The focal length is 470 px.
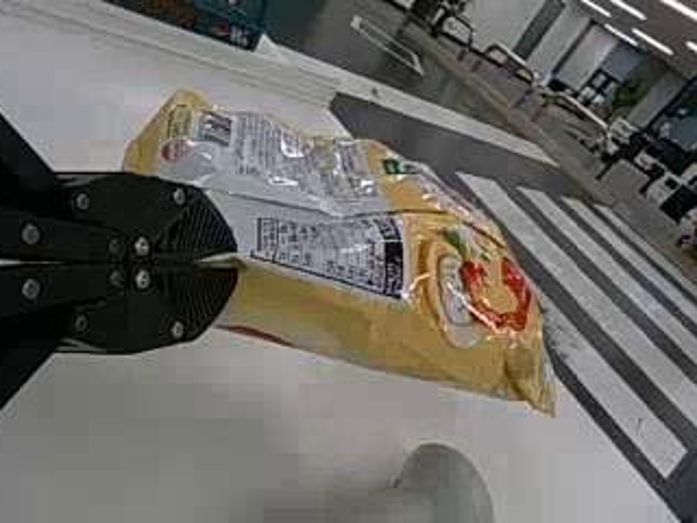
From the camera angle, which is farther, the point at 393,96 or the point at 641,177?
the point at 641,177

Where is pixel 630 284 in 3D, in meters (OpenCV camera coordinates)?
(2.340, 0.190, 3.741)

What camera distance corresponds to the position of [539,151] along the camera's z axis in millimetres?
6144

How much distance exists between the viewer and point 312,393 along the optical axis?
13.19 inches

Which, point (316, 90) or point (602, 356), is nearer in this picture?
point (316, 90)

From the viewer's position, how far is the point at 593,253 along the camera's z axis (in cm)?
381.9

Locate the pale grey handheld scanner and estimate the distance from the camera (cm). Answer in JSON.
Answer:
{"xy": [447, 484], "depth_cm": 23.0}

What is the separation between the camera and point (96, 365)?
0.900 ft

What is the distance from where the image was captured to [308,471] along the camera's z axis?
11.37 inches

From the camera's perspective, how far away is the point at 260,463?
0.913 ft

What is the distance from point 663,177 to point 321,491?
9210 millimetres

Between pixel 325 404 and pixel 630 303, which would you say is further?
pixel 630 303

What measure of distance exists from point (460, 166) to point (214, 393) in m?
3.67

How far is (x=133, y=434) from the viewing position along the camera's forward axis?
257 mm

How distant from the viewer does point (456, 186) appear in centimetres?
329.4

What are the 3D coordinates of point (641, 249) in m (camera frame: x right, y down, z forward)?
(3.174, -0.130, 4.875)

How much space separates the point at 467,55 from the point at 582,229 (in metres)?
5.38

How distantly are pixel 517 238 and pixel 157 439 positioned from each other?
3.16 metres
